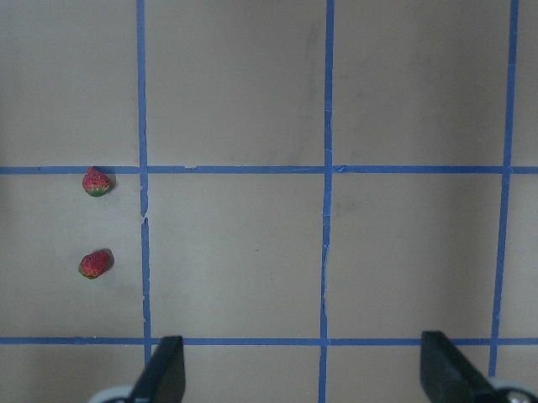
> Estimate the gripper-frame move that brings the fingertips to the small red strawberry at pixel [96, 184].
About 236 millimeters to the left, 46 millimeters up and 339 millimeters forward.
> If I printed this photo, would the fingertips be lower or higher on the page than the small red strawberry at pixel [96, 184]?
In the photo, the fingertips appear lower than the small red strawberry at pixel [96, 184].
